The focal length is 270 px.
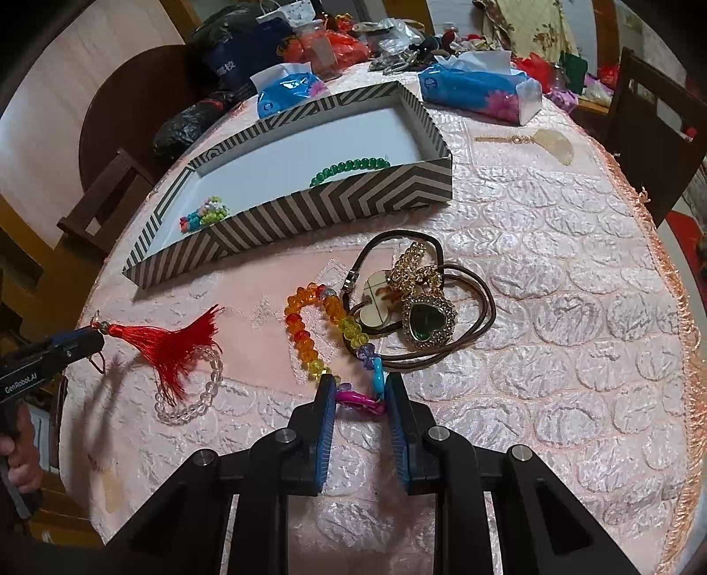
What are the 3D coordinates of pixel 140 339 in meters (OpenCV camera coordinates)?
(-0.184, 0.022, 0.178)

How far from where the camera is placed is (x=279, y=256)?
0.622 ft

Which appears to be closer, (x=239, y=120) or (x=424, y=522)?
(x=424, y=522)

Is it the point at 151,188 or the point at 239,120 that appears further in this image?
the point at 151,188

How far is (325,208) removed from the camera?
0.566 feet

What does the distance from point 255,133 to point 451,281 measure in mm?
343

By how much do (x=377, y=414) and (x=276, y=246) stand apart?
0.142 metres

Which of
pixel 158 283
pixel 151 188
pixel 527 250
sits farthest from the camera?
pixel 151 188

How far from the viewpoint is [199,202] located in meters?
0.291

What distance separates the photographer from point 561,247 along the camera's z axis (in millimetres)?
130

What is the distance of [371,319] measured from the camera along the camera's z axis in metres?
0.142

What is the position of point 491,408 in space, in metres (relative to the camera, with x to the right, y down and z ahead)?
(0.061, 0.043, 0.107)

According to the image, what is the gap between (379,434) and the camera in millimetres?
116

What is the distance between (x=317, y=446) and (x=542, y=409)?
0.100 metres

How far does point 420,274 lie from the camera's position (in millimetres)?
134

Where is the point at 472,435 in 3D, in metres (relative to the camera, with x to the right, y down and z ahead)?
(0.051, 0.054, 0.104)

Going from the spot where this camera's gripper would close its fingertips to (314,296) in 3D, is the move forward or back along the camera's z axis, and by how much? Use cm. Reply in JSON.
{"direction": "forward", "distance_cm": 3.4}

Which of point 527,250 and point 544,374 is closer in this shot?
point 544,374

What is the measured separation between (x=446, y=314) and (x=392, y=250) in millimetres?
61

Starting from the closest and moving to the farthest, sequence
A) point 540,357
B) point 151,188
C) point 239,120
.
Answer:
point 540,357, point 239,120, point 151,188

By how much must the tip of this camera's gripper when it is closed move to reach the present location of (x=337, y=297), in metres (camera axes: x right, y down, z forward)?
(-0.011, -0.046, 0.026)

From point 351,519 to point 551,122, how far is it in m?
0.405

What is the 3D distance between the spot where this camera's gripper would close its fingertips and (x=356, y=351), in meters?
0.018

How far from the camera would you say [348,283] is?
0.512 ft

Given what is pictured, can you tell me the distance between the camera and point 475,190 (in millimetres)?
169

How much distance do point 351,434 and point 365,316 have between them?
6.1 centimetres

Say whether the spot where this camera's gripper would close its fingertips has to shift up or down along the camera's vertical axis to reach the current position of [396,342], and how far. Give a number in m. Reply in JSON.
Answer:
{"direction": "up", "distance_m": 0.022}
